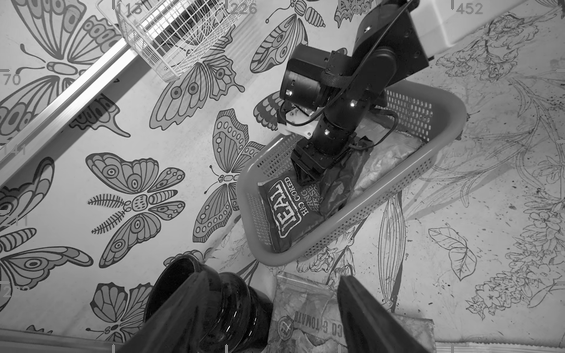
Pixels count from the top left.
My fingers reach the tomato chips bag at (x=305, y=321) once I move 47 mm right, 230 mm down and 108 mm forward.
